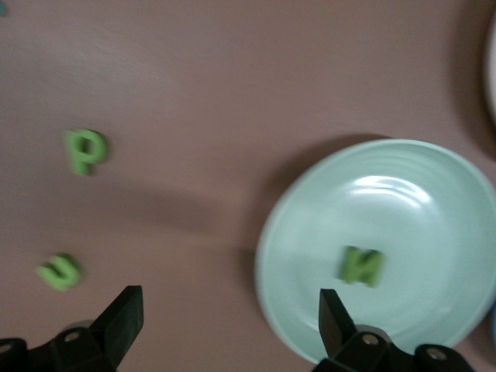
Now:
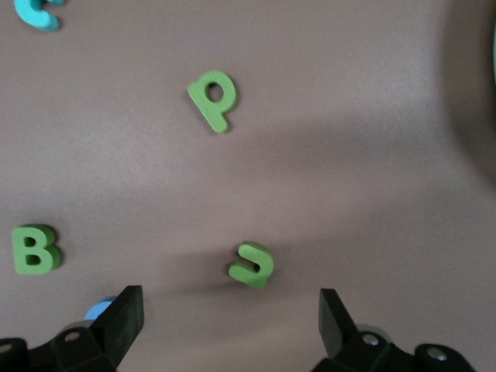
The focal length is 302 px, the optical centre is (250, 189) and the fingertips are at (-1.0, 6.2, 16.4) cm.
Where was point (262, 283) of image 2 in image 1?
[65, 288]
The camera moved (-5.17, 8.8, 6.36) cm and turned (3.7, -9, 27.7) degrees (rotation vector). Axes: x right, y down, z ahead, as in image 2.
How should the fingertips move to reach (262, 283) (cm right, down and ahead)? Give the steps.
Match in image 1: (65, 288)
Lens distortion: small
With the camera's turn undone = (65, 288) rotated by (-3.7, 9, -27.7) degrees = (186, 364)
Shift in y = 364 - 283 = 81 px
Pixels from centre = 364 - 189 = 175 px
Depth = (focal length * move down - pixels from centre * move ahead) / shift = (302 * 8.8 - 175 * 6.36) / 81 = (2657.6 - 1113) / 81 = 1544.6 / 81 = 19.1 cm
Right of the camera = (x - centre x) * depth / focal length = (262 - 250) * 19.1 / 302 = 0.8 cm
Down from the camera = (y - centre y) * depth / focal length = (283 - 189) * 19.1 / 302 = 5.9 cm
From the fingertips = (right, down, depth) - fingertips = (0.8, 5.9, 19.1) - (-1.0, 6.2, 16.4) = (1.8, -0.3, 2.7) cm
Between the fingers? no
